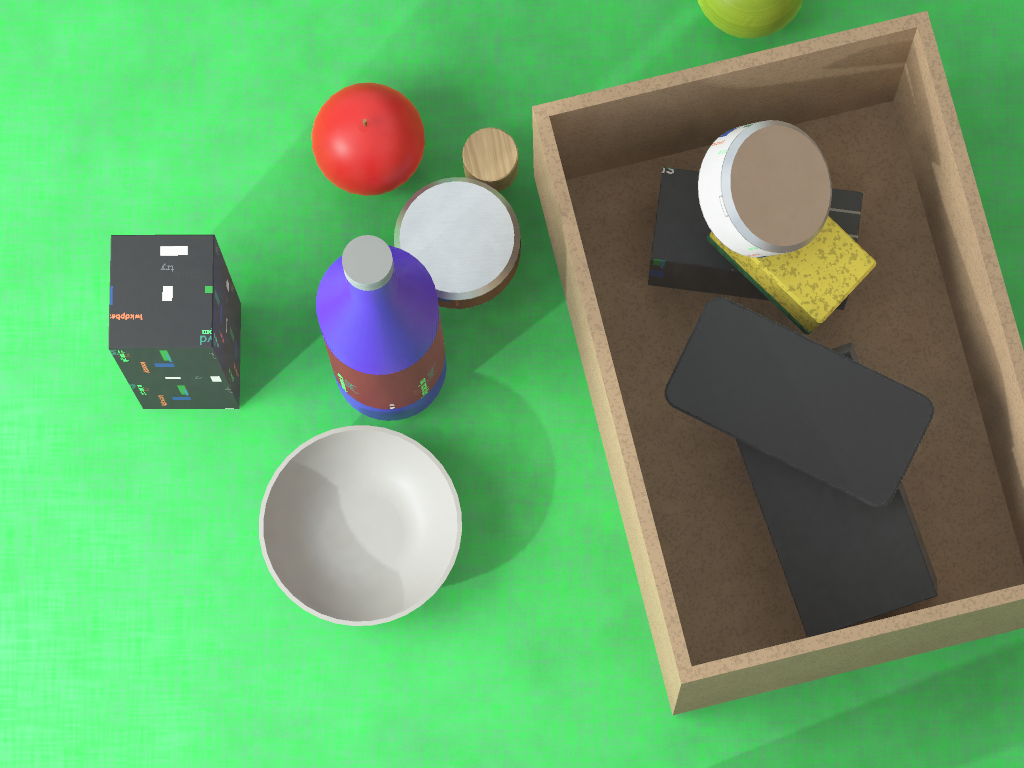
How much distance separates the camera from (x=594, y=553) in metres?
2.399

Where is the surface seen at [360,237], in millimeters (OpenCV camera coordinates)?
(-90, -87, 2135)

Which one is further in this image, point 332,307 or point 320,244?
point 320,244

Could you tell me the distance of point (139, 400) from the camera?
2393 mm

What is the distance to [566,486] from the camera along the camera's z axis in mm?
2408

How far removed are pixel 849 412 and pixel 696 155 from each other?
259mm

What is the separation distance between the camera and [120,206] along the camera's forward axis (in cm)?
245.2

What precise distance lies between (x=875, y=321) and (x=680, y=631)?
1.046ft

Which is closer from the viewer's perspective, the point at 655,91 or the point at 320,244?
the point at 655,91

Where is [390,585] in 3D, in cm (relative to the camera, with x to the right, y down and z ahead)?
(-8.1, 13.4, 238.9)

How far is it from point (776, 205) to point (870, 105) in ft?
0.688

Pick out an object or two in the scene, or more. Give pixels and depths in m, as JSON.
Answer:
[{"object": "cylinder", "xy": [491, 158], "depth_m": 2.422}, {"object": "bowl", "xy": [360, 525], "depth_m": 2.400}]

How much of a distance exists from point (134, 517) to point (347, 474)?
0.478ft

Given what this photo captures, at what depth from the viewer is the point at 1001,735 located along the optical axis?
7.777 ft

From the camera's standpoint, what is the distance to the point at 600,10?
2476 mm

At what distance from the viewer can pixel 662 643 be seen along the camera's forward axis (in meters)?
2.298

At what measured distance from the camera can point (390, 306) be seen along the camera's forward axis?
2.194m
